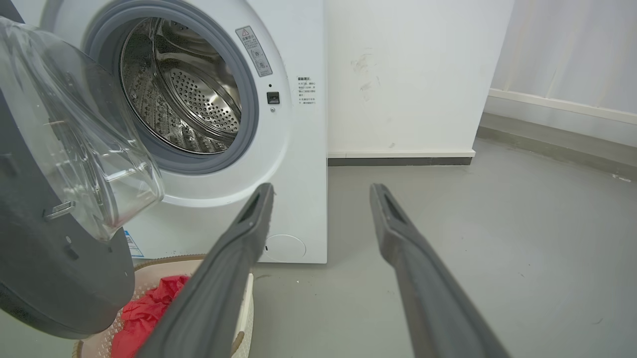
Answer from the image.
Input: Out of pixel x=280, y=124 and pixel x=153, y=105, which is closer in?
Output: pixel x=280, y=124
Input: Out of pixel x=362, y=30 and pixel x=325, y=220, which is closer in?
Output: pixel x=325, y=220
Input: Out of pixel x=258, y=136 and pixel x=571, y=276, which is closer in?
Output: pixel x=258, y=136
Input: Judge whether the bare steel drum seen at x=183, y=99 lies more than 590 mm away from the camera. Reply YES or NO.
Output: YES
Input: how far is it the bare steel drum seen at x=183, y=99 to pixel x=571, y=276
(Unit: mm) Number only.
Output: 1287
